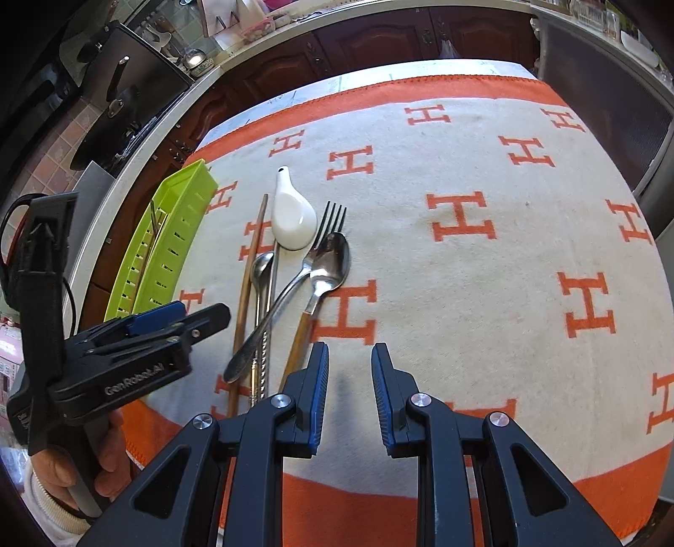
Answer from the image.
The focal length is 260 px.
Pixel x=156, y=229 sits 289 mm from the camera.
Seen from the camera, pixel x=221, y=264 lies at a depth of 239 mm.
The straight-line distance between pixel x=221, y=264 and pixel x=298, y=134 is 194 mm.
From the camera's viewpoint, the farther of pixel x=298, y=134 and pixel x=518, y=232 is pixel x=298, y=134.
